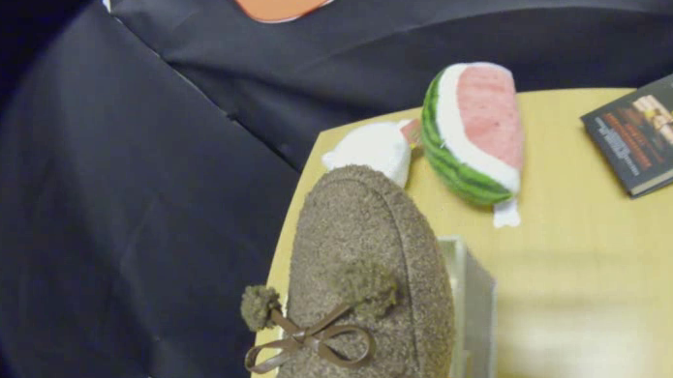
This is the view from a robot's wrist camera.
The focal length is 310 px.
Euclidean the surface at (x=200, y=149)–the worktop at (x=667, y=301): 45.3 inches
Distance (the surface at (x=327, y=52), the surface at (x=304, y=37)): 3.2 inches
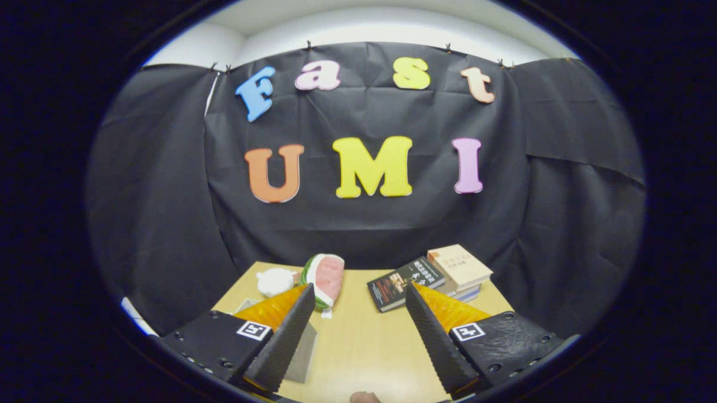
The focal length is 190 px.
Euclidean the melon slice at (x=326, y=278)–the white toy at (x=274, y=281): 8.0 inches
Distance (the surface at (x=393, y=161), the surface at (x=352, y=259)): 23.4 inches
